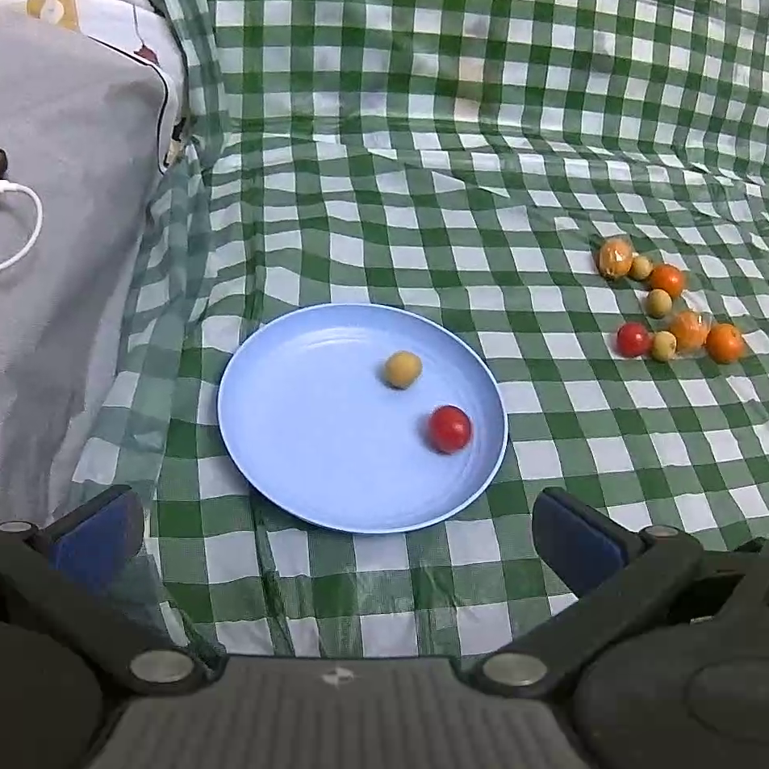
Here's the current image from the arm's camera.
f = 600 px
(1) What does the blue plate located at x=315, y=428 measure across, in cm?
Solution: 19.8 cm
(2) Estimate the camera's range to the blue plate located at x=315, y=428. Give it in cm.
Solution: 41.3 cm
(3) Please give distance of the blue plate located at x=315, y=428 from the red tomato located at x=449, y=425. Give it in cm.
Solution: 9.2 cm
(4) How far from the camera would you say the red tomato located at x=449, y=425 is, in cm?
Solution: 40.4 cm
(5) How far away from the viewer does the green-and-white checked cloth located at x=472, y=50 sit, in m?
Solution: 0.680 m
